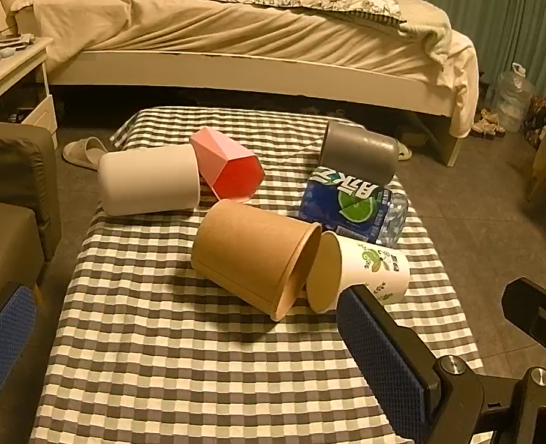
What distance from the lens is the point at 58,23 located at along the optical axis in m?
1.037

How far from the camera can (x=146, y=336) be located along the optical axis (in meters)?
0.282

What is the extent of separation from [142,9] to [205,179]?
105.0 centimetres

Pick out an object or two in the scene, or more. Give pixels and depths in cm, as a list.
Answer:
- brown paper cup (253, 254): 28.2 cm
- checked tablecloth (199, 401): 25.2 cm
- blue-labelled plastic bottle (355, 206): 36.4 cm
- white leaf-printed paper cup (364, 269): 30.2 cm
- pink faceted cup (229, 164): 38.7 cm
- grey cup (359, 147): 45.9 cm

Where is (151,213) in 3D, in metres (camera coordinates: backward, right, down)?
(-0.388, -0.132, -0.009)

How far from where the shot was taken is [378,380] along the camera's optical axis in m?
0.091

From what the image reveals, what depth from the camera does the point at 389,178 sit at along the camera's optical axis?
476mm

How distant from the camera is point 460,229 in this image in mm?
1320

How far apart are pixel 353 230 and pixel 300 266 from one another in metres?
0.068

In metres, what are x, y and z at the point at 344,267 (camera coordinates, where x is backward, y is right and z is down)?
(-0.294, 0.058, 0.037)

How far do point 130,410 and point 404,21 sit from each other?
141.4 centimetres

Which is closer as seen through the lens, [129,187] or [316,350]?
[316,350]

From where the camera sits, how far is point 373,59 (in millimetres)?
1302

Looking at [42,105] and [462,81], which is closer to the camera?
[42,105]

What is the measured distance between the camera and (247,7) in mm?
1149

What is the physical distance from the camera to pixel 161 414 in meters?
0.237

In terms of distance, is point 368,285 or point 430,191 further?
point 430,191

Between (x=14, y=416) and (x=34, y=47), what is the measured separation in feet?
3.560
